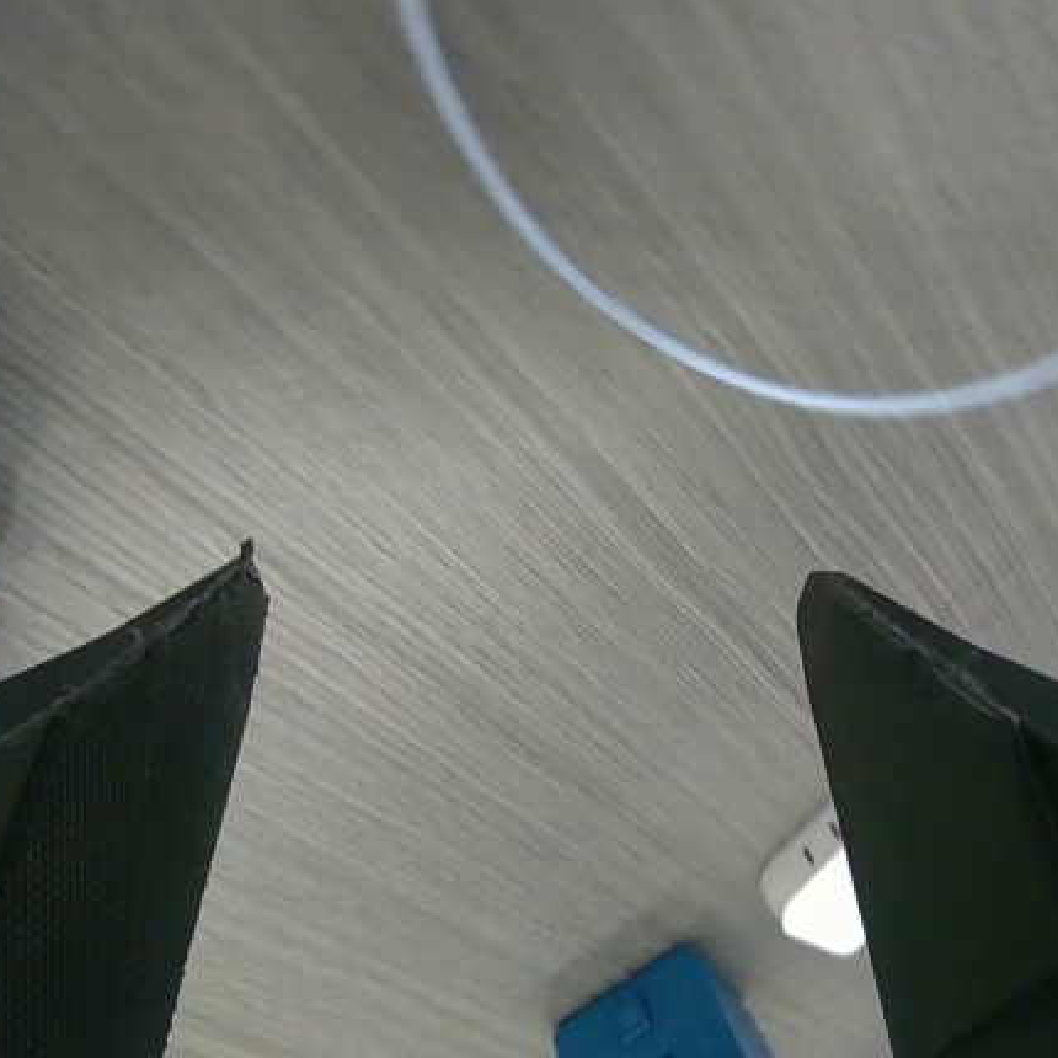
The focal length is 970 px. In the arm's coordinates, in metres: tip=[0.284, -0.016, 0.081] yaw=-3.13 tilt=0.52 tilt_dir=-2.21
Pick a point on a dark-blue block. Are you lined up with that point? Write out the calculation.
Dark-blue block: pixel (663, 1017)
Going straight down, the gripper lands at: (431, 409)
Gap right in the image ≈ 0.060 m
Gap up in the image ≈ -0.222 m
Image right, in the arm's axes = (cos(yaw), sin(yaw)) = (cos(-3.13), sin(-3.13)) = (-1.000, -0.012)
Image up, in the arm's axes = (-sin(yaw), cos(yaw)) = (0.012, -1.000)
Move = gap right × image right + gap up × image up = 0.060 × (-1.000, -0.012) + (-0.222) × (0.012, -1.000) = (-0.063, 0.221) m
Goal = tip + move = (0.284, -0.016) + (-0.063, 0.221) = (0.221, 0.205) m
Length of the move = √((-0.063)² + 0.221²) = 0.230 m
Lined up (within 0.02 m)? 0.230 ≥ 0.02, so no
